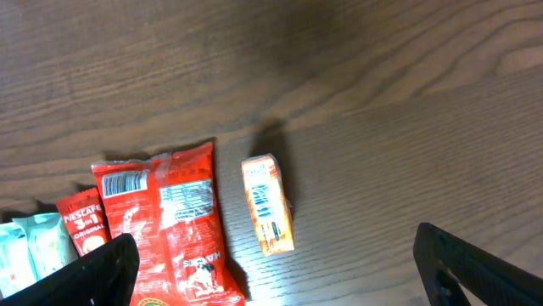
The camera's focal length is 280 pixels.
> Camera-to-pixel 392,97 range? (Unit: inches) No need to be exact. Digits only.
10
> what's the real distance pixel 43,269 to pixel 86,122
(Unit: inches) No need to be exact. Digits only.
5
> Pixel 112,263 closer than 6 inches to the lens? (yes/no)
yes
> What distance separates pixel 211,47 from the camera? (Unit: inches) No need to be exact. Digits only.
10
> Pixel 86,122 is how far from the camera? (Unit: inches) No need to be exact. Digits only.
10
